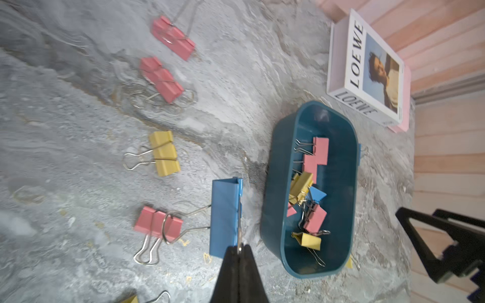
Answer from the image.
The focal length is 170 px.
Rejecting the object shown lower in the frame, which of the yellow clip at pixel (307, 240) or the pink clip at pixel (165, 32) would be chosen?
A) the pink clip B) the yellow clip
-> A
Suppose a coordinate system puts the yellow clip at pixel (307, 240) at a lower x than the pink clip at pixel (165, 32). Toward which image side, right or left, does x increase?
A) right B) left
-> B
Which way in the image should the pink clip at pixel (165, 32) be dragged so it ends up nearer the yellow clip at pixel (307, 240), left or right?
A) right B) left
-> A
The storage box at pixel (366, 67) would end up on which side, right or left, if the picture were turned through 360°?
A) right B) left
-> A
